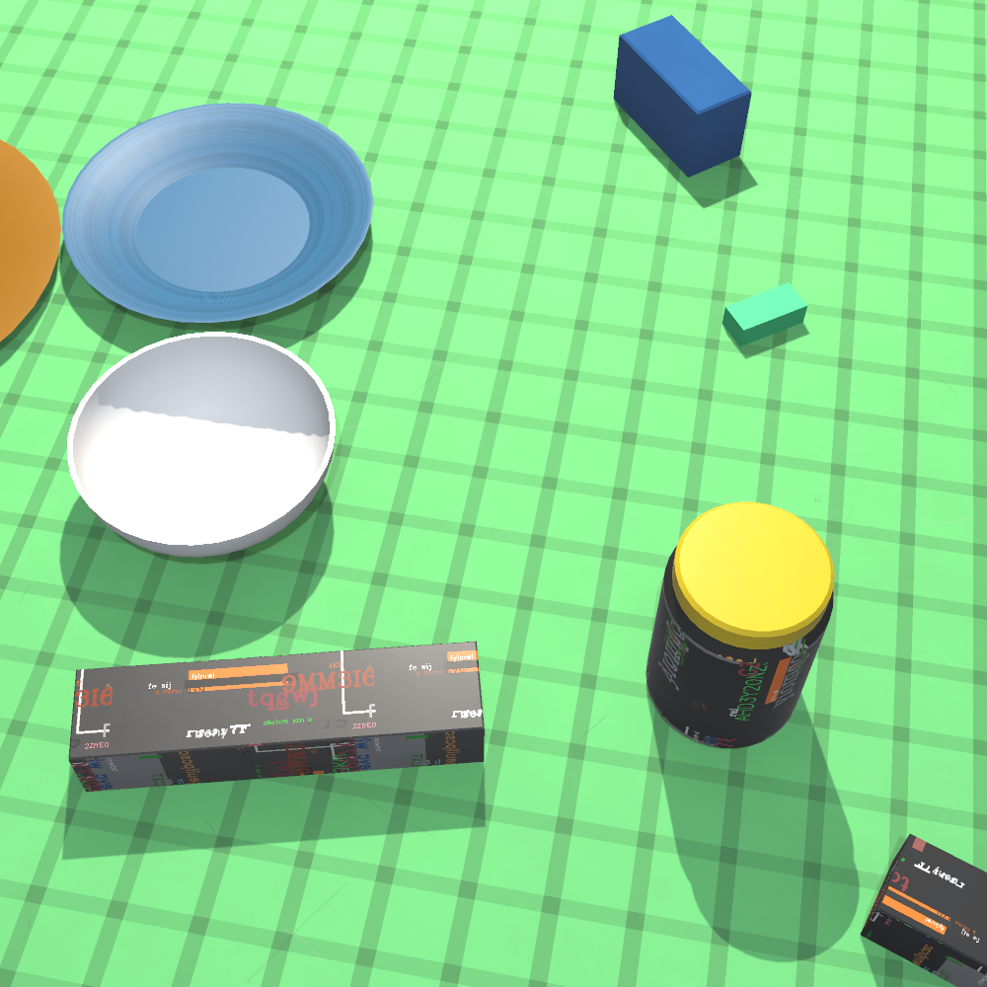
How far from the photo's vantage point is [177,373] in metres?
0.838

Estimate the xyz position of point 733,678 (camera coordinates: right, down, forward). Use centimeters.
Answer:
(11.0, 8.5, 67.2)

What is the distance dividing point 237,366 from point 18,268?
0.173 metres

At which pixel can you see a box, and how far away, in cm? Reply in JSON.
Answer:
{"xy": [276, 716], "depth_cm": 70.4}

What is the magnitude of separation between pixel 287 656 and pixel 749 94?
1.569ft

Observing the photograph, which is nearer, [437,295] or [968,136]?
[437,295]

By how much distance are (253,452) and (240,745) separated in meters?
0.201

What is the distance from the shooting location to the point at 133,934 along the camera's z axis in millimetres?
683

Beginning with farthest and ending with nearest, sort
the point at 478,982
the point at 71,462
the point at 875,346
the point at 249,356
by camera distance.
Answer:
the point at 875,346 > the point at 249,356 > the point at 71,462 > the point at 478,982

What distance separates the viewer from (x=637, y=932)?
0.685 meters

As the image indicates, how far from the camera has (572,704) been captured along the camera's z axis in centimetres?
75.2

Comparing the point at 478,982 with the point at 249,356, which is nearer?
the point at 478,982

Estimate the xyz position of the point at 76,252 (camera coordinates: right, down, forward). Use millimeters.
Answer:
(-255, -148, 900)

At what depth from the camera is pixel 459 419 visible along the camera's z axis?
855mm

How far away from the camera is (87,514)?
816mm

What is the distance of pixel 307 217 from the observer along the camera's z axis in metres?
0.942

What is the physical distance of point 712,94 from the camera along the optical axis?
36.80 inches

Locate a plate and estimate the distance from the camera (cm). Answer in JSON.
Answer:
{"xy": [217, 212], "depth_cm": 94.4}

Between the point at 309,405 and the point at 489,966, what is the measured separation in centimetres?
32.2
